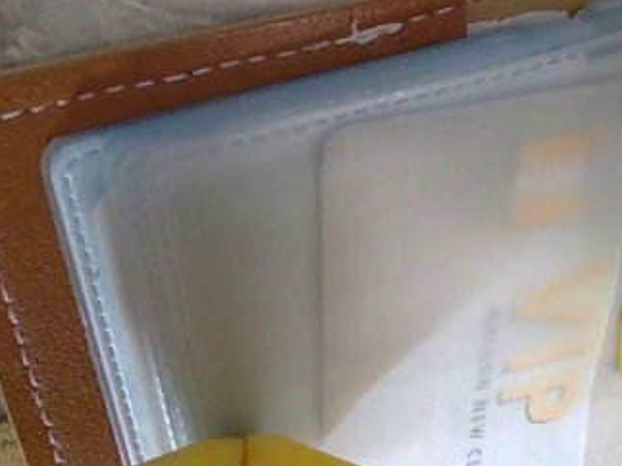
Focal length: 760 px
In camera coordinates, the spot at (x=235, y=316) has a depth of 3.3 inches.
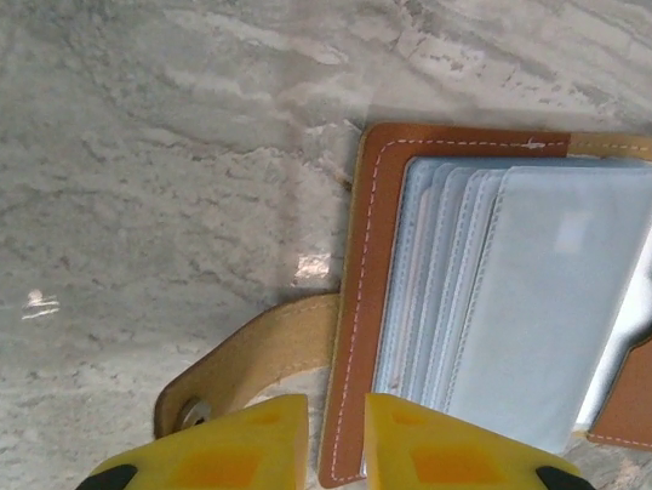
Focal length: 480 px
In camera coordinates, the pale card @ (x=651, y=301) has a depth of 5.6 inches.
